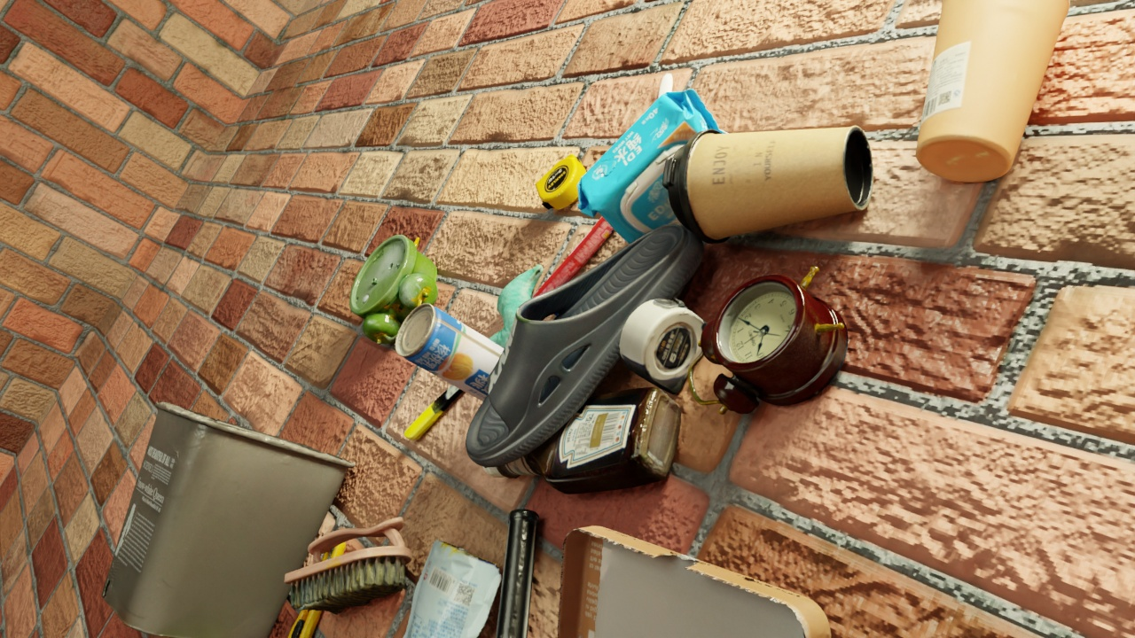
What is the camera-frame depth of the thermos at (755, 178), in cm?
63.1
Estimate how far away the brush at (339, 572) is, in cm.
78.7
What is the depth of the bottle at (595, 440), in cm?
67.0
